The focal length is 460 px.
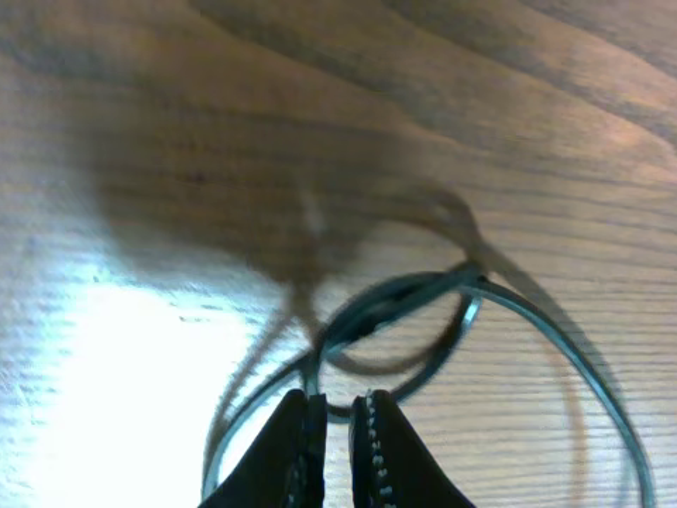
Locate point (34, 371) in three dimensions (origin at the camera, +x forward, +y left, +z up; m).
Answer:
(0.108, 0.072, -0.028)

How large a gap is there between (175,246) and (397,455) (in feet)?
0.224

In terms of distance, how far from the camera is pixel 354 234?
116 millimetres

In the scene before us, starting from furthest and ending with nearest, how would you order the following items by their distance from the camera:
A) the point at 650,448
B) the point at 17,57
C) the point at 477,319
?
the point at 650,448
the point at 477,319
the point at 17,57

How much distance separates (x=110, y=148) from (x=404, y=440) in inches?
3.20

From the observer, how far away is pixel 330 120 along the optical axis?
10.5cm

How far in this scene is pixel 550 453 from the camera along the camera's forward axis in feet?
0.537

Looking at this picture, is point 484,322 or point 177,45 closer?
point 177,45

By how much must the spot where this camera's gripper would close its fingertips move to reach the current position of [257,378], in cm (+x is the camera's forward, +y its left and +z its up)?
(2.8, 2.1, 0.0)

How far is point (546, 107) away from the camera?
11.7cm

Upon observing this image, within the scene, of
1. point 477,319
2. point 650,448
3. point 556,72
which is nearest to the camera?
point 556,72

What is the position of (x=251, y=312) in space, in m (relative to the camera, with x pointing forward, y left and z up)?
(0.116, 0.022, -0.015)

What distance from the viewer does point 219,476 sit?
0.431 ft

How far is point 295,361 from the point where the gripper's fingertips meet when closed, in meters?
0.032

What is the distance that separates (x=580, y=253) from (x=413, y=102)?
0.232ft

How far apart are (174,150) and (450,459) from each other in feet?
0.420

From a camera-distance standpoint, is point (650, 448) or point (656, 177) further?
point (650, 448)

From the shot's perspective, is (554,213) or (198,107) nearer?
(198,107)

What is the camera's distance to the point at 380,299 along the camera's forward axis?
12.4 cm

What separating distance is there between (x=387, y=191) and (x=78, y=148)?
69mm

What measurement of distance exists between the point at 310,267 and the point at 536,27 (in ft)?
0.262

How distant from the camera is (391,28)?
0.333 ft

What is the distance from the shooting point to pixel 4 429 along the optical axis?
0.364ft

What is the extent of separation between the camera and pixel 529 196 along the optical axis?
0.410 ft

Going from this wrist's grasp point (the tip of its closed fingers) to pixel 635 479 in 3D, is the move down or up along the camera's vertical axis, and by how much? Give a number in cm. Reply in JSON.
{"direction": "down", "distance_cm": 5.7}

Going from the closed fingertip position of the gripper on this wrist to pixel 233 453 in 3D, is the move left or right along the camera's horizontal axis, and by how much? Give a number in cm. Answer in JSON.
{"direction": "left", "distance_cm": 2.9}

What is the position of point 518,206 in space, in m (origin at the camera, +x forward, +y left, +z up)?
(0.125, -0.049, 0.013)
